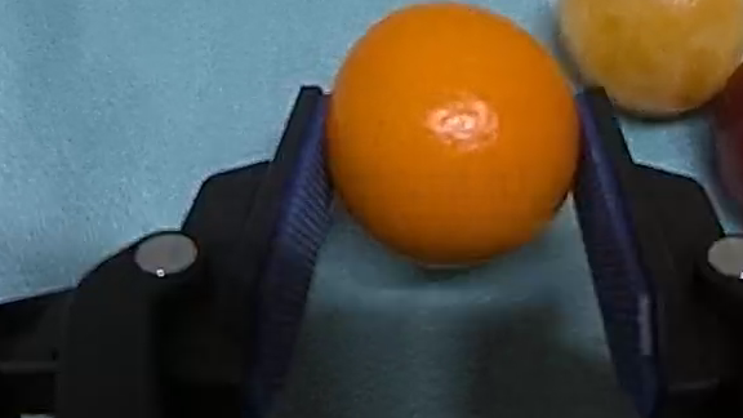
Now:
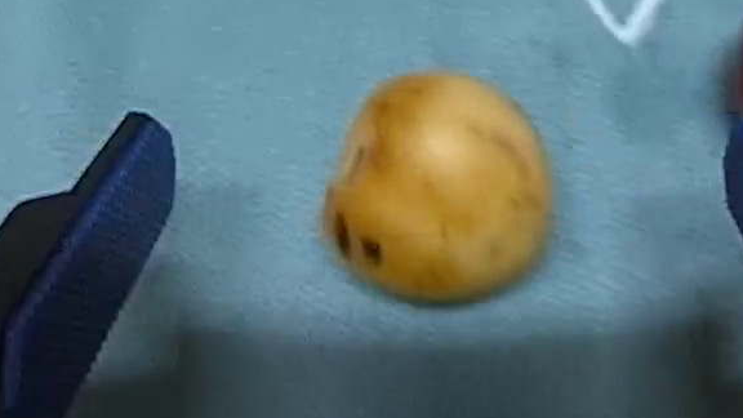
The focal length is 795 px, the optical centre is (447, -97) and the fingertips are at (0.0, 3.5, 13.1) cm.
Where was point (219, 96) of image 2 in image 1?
[169, 93]
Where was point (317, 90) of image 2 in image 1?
[273, 96]
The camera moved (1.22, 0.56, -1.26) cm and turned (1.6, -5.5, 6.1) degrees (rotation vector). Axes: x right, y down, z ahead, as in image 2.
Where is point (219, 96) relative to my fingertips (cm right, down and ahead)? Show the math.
Same point in image 1: (169, 93)
Lens distortion: significant, but it mostly cancels in the depth
With the camera's turn undone = (169, 93) rotated by (-1.6, 5.5, -6.1) degrees = (272, 135)
Shift in x = 272 - 219 = 53 px
Pixels from centre = 272 - 447 = -175 px
Depth = (focal length · move right - pixels from centre · move ahead) / shift = (795 · 1.22 - (-175) · (-1.26)) / 53 = (969.9 - 220.5) / 53 = 749.4 / 53 = 14.1 cm
Right of the camera ≈ -4.3 cm
Down from the camera ≈ 3.6 cm
Offset = (right, down, depth) - fingertips = (-4.3, 3.6, 14.1) - (0.0, 3.5, 13.1) = (-4.3, 0.1, 1.0) cm
Between the fingers? maybe
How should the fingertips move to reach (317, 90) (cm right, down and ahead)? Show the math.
Same point in image 1: (273, 96)
Lens distortion: small
With the camera's turn undone = (273, 96) rotated by (-1.6, 5.5, -6.1) degrees = (373, 130)
Shift in x = 373 - 317 = 56 px
Pixels from centre = 373 - 447 = -74 px
Depth = (focal length · move right - pixels from centre · move ahead) / shift = (795 · 1.22 - (-74) · (-1.26)) / 56 = (969.9 - 93.24) / 56 = 876.66 / 56 = 15.7 cm
Right of the camera = (x - centre x) · depth / focal length = (317 - 447) · 15.7 / 795 = -2.6 cm
Down from the camera = (y - centre y) · depth / focal length = (90 - (-97)) · 15.7 / 795 = 3.7 cm
Offset = (right, down, depth) - fingertips = (-2.6, 3.7, 15.7) - (0.0, 3.5, 13.1) = (-2.6, 0.2, 2.6) cm
Between the fingers? no
